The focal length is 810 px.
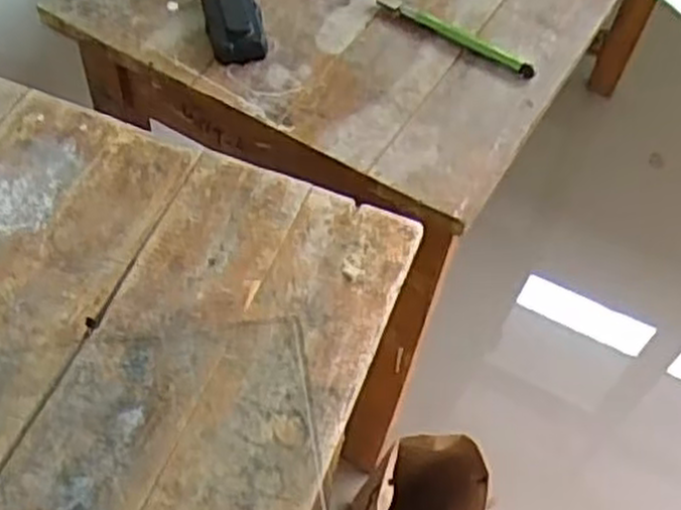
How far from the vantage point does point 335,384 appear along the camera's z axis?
22.33 inches

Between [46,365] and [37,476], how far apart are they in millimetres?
80

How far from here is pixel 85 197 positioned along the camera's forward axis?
0.643m

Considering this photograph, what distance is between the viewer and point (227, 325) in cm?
58.3

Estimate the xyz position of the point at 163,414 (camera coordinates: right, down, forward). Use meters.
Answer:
(-0.121, 0.109, 0.541)

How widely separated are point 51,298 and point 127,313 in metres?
0.059

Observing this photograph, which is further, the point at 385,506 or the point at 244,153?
the point at 385,506

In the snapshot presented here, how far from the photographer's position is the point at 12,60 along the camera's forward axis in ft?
3.053

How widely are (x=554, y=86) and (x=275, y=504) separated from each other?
495mm

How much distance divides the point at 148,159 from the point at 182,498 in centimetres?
28.9

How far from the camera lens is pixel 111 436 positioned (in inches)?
20.82

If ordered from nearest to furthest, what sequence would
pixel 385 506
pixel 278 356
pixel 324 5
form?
pixel 278 356, pixel 324 5, pixel 385 506

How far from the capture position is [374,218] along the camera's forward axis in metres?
0.653

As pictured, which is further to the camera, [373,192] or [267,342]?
[373,192]

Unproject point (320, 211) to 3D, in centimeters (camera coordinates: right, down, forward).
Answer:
(-1.7, -3.5, 65.3)

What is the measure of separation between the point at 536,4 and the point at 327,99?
263 millimetres

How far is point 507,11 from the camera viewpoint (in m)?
0.856

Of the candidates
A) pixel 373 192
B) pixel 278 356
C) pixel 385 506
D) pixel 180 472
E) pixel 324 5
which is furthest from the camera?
pixel 385 506

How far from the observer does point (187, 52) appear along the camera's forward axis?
2.545ft

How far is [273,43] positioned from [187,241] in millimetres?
265

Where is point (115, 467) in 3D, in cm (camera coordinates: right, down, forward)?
(-14.8, 13.9, 51.7)

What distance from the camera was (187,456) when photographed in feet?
1.715

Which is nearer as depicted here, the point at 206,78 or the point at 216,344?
the point at 216,344
